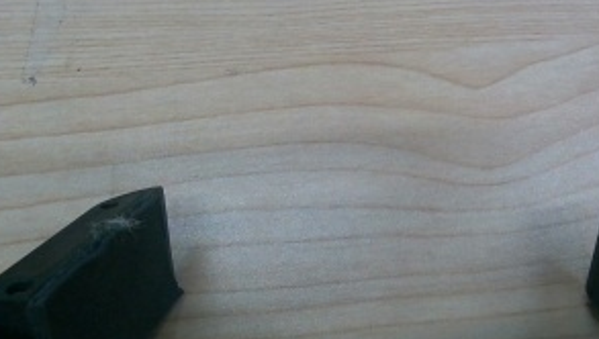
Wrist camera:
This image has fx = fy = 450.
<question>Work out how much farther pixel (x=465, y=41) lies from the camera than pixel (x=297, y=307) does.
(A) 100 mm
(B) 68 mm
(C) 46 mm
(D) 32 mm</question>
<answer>D</answer>
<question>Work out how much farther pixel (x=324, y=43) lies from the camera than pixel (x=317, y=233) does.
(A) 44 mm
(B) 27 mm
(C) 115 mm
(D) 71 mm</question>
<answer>B</answer>
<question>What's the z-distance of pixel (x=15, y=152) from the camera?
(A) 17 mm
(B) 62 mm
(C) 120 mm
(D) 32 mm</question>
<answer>C</answer>
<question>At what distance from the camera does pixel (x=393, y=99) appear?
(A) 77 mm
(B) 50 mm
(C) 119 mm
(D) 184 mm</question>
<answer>C</answer>
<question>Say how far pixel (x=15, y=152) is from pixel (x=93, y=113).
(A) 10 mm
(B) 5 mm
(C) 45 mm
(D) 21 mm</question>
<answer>D</answer>
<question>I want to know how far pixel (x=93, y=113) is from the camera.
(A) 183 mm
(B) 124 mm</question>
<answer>B</answer>
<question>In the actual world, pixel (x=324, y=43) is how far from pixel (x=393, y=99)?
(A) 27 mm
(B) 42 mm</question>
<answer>A</answer>
